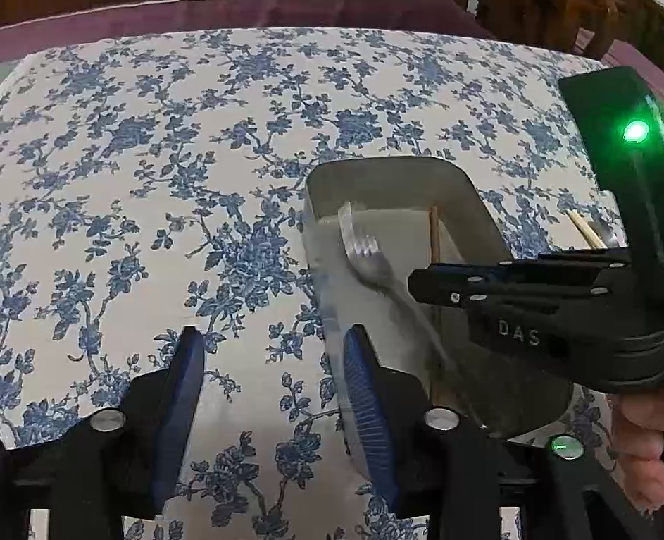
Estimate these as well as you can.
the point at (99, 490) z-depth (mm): 59
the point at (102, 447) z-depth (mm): 69
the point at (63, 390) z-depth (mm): 227
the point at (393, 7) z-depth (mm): 989
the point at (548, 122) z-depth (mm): 481
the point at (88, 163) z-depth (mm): 356
